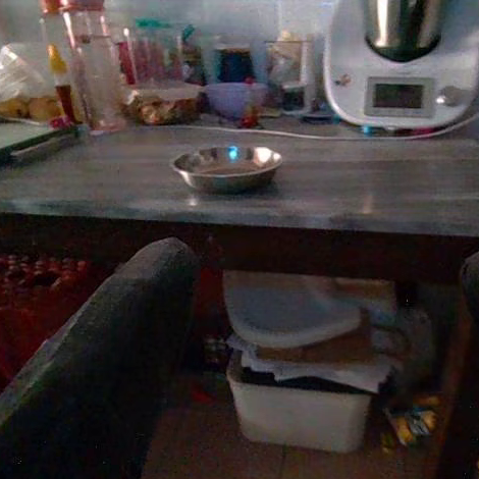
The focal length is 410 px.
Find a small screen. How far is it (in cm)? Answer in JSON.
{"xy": [398, 96], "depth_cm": 73.4}
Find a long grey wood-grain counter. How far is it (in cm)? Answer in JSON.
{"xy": [380, 189], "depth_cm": 48.8}
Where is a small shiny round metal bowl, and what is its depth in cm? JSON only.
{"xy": [226, 166], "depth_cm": 54.3}
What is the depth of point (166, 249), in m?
0.094
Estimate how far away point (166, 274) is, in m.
0.084
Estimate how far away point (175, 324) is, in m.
0.086
